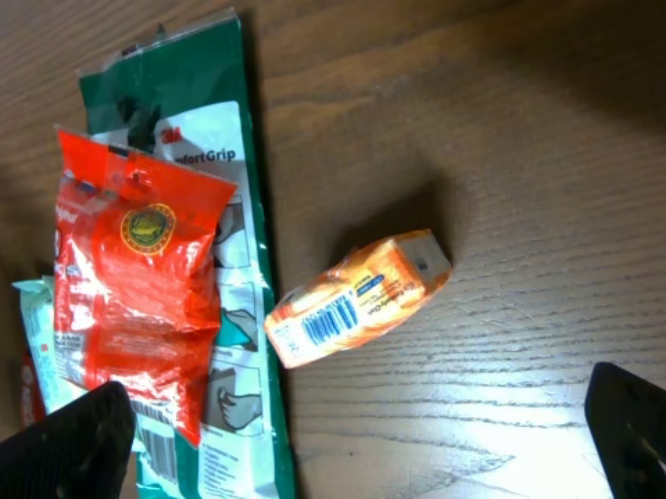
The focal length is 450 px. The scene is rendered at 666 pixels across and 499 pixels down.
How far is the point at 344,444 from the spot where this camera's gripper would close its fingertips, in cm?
16.9

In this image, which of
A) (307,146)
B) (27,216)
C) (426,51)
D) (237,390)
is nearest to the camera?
(426,51)

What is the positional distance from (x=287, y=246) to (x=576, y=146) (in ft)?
0.477

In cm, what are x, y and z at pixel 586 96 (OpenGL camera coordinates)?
(10.0, 6.1, -17.3)

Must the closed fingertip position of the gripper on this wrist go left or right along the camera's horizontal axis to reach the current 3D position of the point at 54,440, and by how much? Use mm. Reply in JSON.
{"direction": "left", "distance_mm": 48}

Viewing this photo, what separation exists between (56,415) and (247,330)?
0.172m

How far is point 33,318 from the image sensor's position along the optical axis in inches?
12.40

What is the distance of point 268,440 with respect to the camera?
0.247 metres

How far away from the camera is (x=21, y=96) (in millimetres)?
327

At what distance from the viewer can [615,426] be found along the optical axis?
0.083m

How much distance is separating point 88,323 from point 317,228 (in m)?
0.132

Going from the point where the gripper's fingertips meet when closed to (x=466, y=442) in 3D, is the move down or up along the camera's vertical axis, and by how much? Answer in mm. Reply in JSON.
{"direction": "down", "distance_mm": 60}

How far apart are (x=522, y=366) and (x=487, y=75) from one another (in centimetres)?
12.9

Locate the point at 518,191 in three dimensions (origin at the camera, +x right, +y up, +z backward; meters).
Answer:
(0.079, 0.025, -0.190)

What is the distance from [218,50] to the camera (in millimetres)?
237

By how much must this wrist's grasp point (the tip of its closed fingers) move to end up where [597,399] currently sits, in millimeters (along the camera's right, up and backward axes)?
(51, 4, 5)

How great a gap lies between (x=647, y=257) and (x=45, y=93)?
37.0cm

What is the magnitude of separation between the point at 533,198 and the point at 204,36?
18.8 cm

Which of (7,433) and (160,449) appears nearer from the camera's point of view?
(160,449)

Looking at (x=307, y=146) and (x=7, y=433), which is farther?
(x=7, y=433)

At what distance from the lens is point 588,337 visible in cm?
18.6

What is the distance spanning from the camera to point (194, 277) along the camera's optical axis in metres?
0.227

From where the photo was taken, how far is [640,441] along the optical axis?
0.252 feet

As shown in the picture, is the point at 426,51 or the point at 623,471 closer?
the point at 623,471

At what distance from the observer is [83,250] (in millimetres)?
227

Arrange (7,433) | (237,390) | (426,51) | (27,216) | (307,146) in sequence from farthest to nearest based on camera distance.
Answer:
(7,433)
(27,216)
(237,390)
(307,146)
(426,51)

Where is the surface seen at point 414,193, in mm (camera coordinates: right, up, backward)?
(38, 26, -210)
